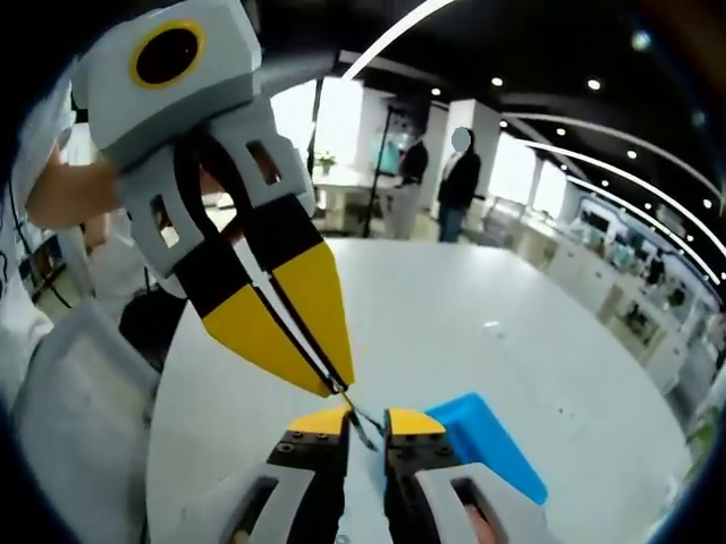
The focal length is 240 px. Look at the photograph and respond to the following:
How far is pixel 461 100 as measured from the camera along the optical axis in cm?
262.7

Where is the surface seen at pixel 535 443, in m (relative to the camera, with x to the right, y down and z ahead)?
(0.247, 0.231, 0.225)

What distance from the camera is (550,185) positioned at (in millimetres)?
3279

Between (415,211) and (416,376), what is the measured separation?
2.072 m

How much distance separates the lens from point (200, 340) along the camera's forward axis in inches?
12.19

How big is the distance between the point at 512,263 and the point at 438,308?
557 millimetres

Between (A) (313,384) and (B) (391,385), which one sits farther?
(B) (391,385)

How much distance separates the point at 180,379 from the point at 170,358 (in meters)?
0.049

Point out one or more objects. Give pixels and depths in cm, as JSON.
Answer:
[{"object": "table", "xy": [397, 306], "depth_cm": 47.4}]

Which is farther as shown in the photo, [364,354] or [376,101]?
[376,101]

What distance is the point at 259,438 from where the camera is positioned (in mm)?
212

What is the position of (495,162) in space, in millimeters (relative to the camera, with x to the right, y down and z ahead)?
(1995, -1935, 2969)

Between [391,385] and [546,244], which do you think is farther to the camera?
[546,244]

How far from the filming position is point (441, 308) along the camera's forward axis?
48.9 centimetres

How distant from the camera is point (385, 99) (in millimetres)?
1386

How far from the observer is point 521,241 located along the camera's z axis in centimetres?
211.0

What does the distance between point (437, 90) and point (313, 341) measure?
13.918 feet

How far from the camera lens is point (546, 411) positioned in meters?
0.272
